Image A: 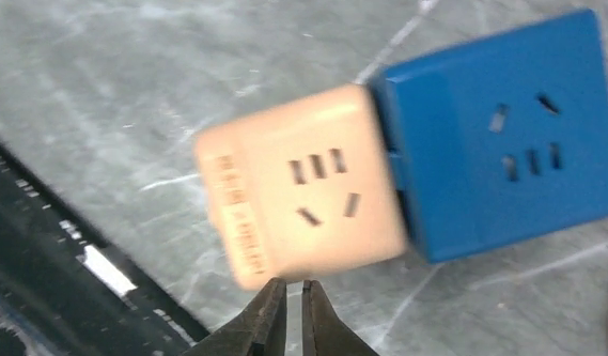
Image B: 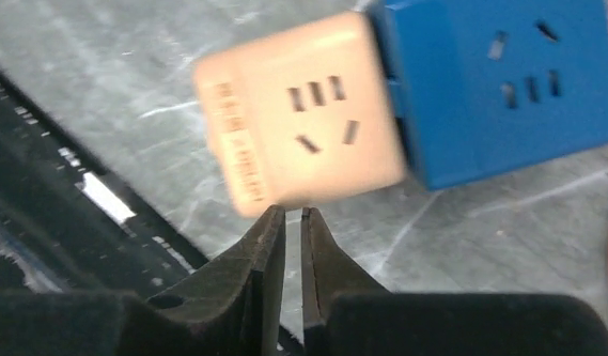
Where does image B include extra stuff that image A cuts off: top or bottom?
bottom

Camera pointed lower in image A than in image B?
no

